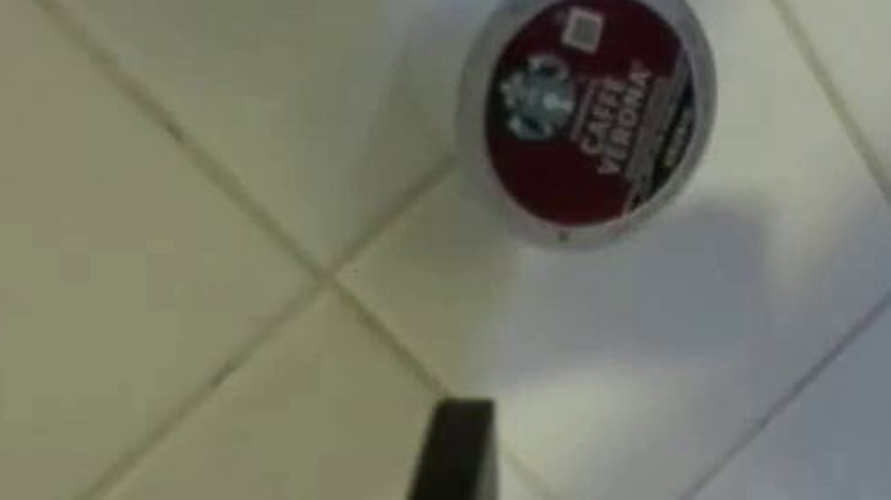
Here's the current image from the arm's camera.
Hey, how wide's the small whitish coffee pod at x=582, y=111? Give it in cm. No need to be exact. About 5 cm
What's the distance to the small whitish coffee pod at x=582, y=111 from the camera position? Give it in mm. About 223 mm
